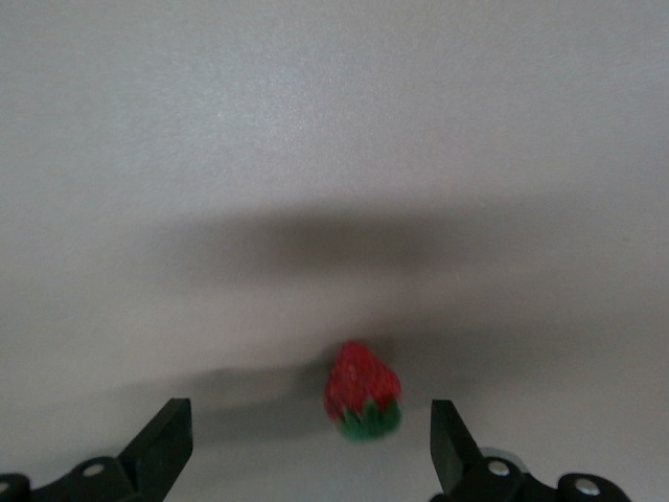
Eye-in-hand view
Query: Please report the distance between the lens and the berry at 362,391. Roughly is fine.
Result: 16 cm
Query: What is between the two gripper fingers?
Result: A toy-like strawberry
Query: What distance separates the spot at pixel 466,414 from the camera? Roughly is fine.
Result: 19 cm
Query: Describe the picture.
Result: A red strawberry with a green leafy top, probably artificial, lies on a plain pale surface between two black gripper fingers, with soft shadows around it.
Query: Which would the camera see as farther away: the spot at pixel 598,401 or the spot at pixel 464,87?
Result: the spot at pixel 598,401
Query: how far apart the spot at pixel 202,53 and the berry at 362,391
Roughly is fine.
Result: 14 cm
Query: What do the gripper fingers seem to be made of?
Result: They seem to be made of black plastic or dark-coated metal.
